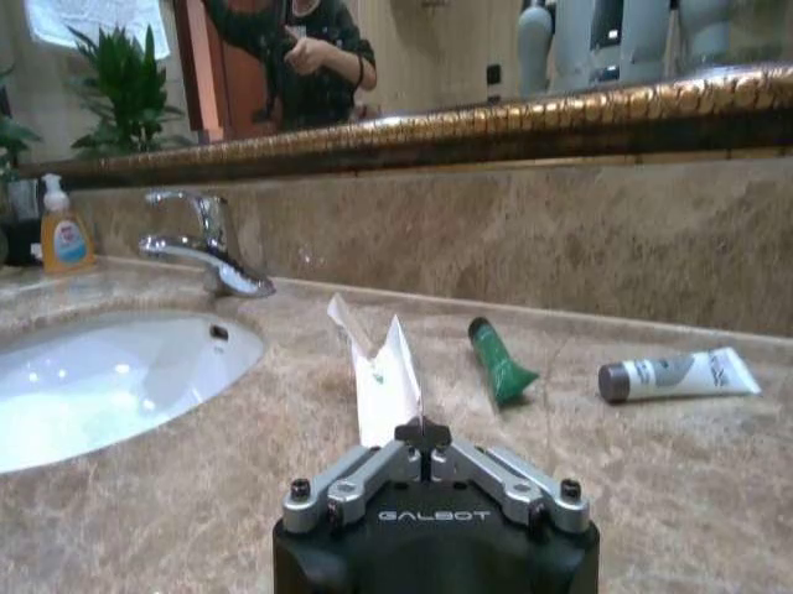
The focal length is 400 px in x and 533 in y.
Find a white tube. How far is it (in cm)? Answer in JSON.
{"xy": [674, 375], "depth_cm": 29.8}
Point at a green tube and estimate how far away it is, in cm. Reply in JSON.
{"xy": [499, 359], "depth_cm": 33.1}
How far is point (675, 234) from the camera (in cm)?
39.3
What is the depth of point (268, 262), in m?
0.700
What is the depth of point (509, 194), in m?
0.468
